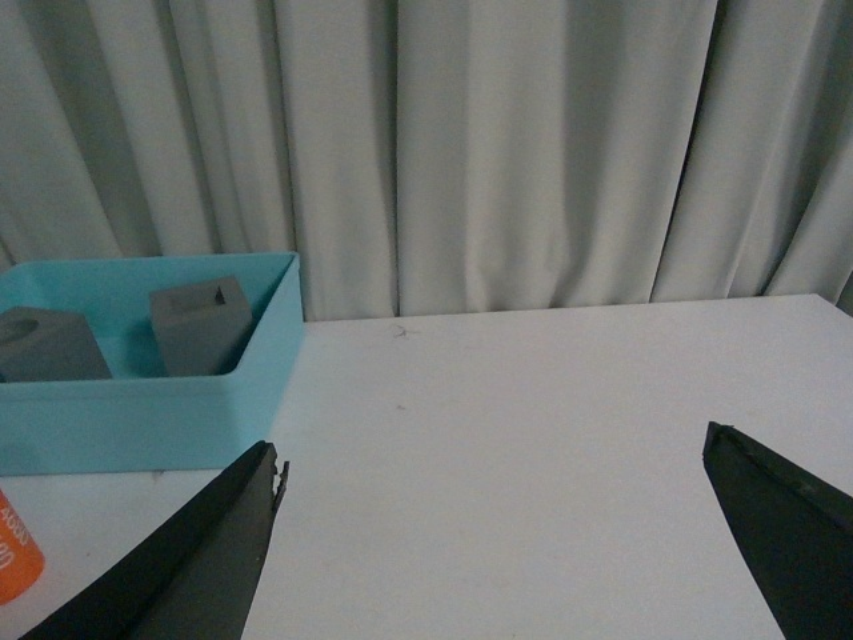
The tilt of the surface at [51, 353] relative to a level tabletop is 89 degrees.
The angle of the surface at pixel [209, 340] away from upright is 0 degrees.
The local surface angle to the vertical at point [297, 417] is 90 degrees.
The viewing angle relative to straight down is 59 degrees.
